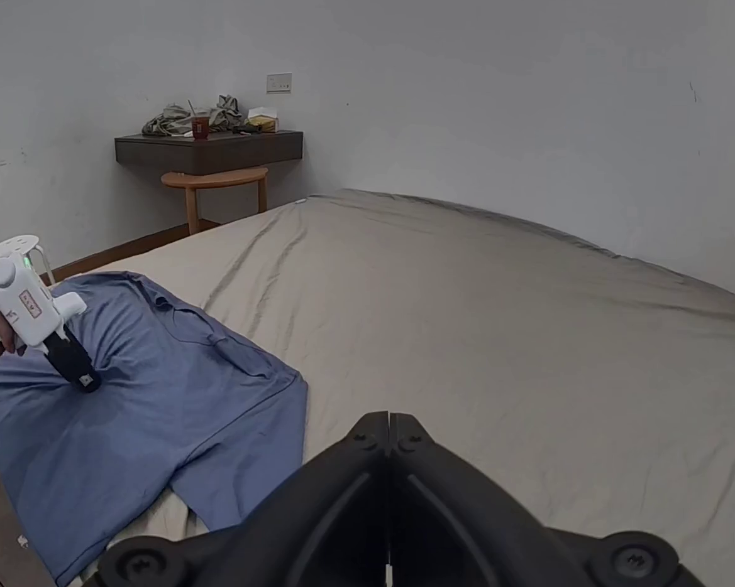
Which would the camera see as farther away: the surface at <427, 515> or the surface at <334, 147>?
the surface at <334, 147>

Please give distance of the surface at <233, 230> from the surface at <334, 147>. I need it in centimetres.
76.0 cm

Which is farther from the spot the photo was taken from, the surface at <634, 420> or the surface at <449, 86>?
the surface at <449, 86>

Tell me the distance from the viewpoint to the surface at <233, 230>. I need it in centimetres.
103.3 cm

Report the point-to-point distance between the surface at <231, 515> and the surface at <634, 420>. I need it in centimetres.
55.8 cm

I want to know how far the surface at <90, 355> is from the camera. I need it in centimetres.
48.4 cm

